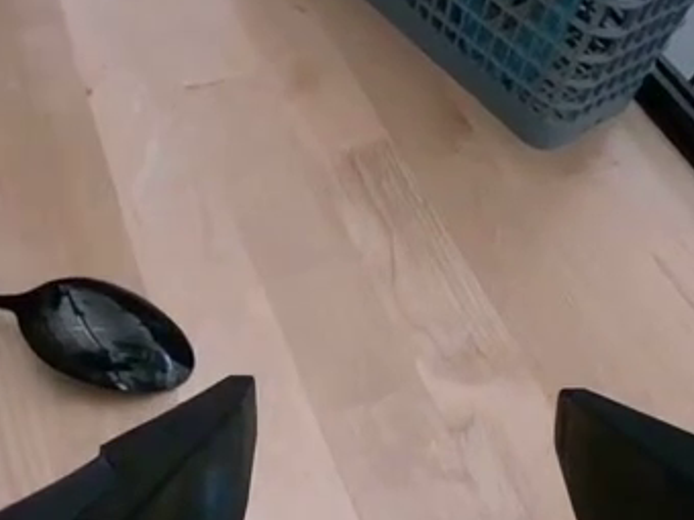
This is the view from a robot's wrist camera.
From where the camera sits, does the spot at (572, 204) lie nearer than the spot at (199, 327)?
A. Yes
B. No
B
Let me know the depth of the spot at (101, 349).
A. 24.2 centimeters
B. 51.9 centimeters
A
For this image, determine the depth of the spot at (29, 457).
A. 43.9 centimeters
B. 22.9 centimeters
B
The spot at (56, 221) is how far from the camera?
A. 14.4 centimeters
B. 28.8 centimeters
B
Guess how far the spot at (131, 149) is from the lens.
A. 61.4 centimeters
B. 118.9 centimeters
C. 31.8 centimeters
C
